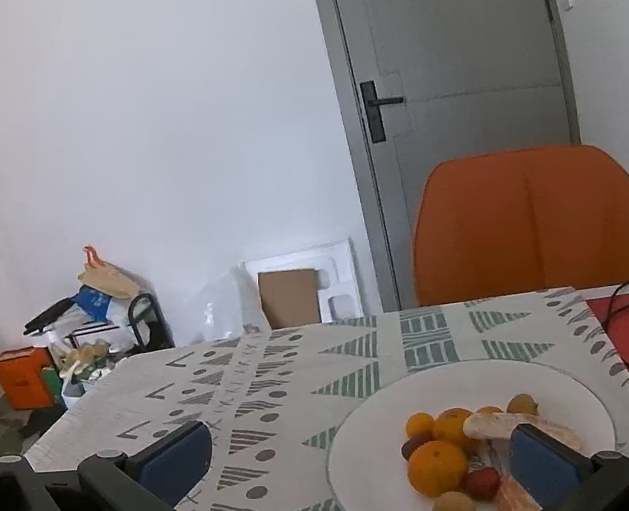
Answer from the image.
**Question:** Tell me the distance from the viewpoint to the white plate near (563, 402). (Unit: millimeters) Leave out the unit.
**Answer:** 311

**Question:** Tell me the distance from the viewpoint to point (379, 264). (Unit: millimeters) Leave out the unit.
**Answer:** 1851

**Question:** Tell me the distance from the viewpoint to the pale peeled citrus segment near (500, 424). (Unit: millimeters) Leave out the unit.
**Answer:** 293

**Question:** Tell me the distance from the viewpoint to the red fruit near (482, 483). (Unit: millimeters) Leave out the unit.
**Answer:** 265

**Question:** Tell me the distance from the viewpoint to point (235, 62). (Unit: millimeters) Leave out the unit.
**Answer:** 1730

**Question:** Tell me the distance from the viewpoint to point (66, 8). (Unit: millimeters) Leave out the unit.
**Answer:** 1754

